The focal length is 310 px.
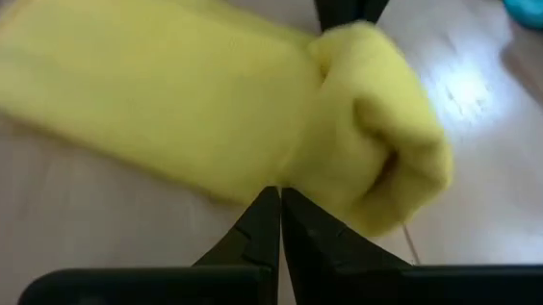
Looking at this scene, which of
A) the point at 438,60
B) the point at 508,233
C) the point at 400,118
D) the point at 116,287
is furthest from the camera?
the point at 438,60

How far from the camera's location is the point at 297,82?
151 millimetres

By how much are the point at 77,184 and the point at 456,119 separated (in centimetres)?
18.9

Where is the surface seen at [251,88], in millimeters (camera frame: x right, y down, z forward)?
(-9, -30, 146)

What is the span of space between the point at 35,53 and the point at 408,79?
157 mm

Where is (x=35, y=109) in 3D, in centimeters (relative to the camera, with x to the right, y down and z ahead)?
(-9.6, -1.8, 12.1)

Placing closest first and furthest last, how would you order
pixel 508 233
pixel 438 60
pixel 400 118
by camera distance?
pixel 400 118 → pixel 508 233 → pixel 438 60

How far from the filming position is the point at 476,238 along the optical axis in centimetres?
14.1

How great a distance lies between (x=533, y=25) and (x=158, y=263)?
29.3 centimetres

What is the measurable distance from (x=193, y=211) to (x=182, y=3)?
113mm

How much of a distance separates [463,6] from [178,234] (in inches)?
10.24

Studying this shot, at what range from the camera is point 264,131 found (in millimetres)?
137

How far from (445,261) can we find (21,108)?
0.185 m

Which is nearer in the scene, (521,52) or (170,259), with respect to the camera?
(170,259)

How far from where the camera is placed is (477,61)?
20.8 cm

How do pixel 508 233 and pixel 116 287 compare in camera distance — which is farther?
pixel 508 233

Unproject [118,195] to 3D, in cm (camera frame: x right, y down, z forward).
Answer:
(-5.9, 1.7, 11.9)

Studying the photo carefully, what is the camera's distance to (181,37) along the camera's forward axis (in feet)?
0.500

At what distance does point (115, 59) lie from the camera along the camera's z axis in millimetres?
138

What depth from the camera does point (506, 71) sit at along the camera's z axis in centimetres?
20.7

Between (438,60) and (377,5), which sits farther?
(438,60)

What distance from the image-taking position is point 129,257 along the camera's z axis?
0.357 feet

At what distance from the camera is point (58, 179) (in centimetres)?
11.7
